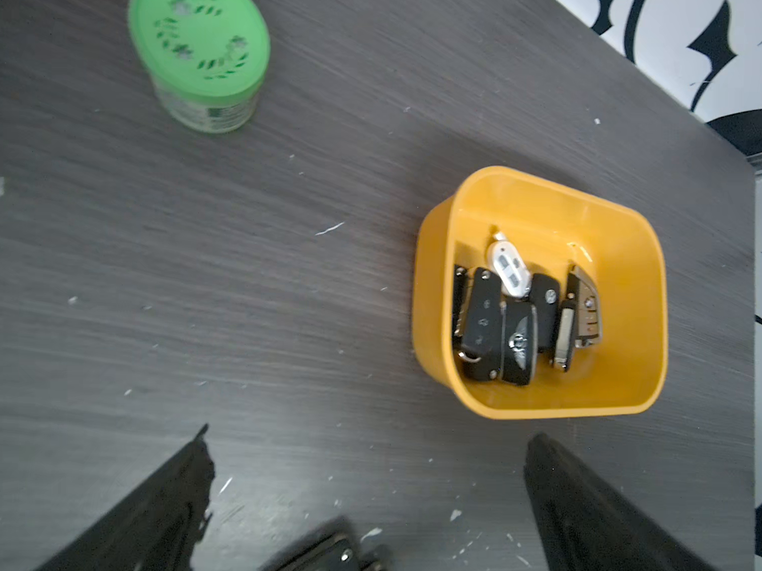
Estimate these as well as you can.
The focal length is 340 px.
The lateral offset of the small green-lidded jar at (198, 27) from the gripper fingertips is 9 cm to the left.
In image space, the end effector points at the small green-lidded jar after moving up.
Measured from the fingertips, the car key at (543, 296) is 27 cm away.
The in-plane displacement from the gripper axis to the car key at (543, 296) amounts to 16 cm to the right and 7 cm down.
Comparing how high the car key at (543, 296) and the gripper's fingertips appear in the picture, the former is higher.
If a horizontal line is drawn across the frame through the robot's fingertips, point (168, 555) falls below it.
